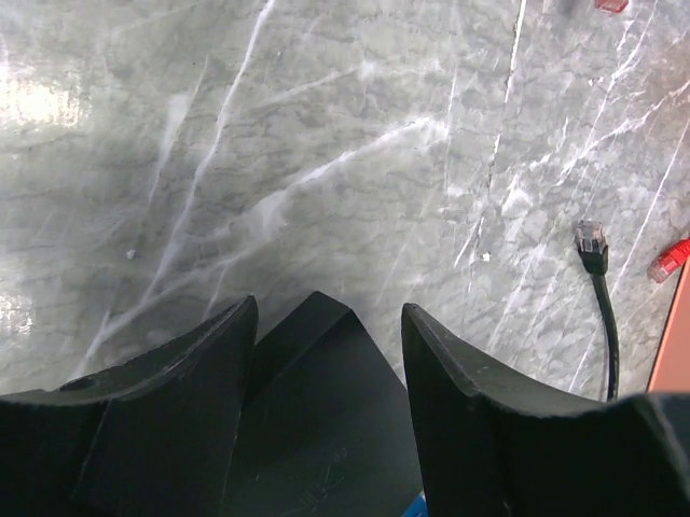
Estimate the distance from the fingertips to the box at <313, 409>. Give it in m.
I'd put it at 0.035 meters.
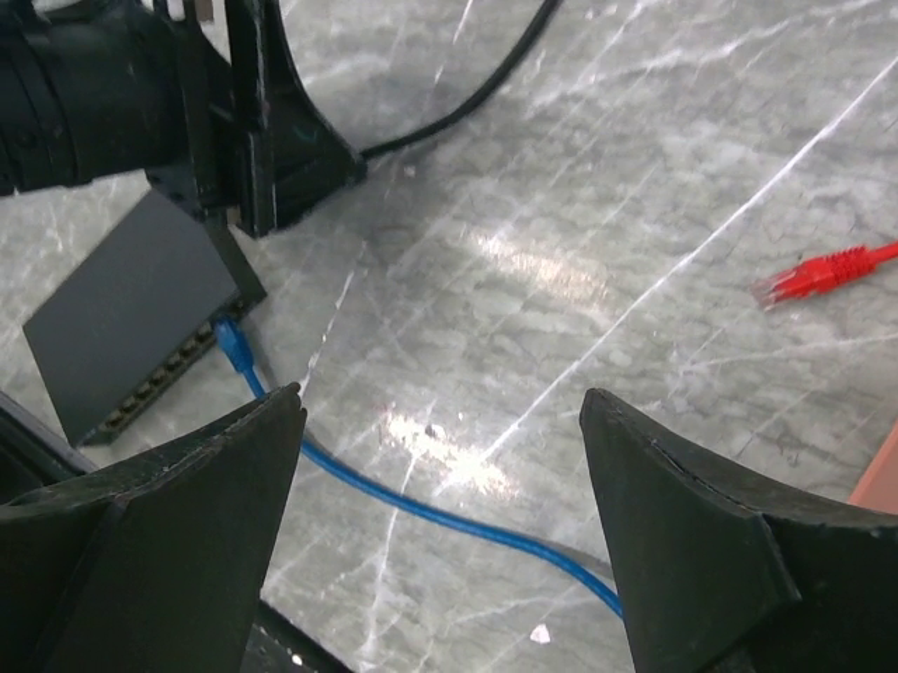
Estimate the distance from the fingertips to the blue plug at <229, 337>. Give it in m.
I'd put it at 0.211 meters.
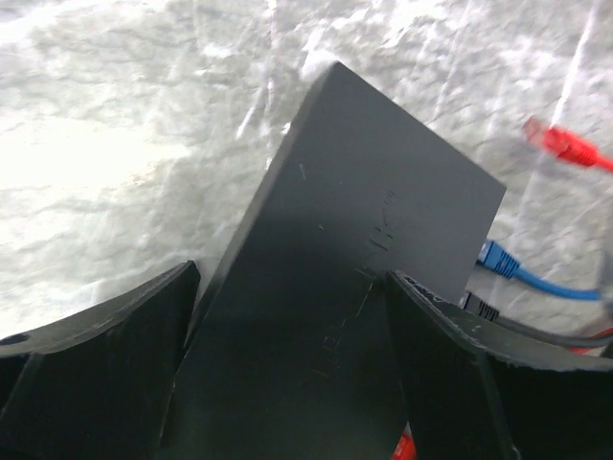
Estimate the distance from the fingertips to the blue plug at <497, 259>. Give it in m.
I'd put it at 0.117 meters.
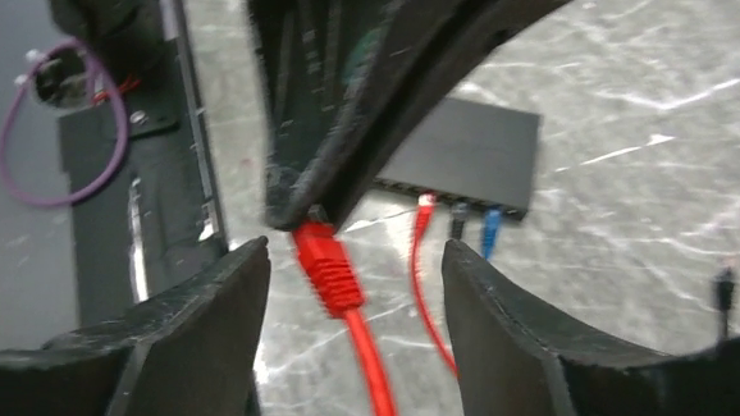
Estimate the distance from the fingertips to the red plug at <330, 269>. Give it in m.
I'd put it at 0.013 meters.
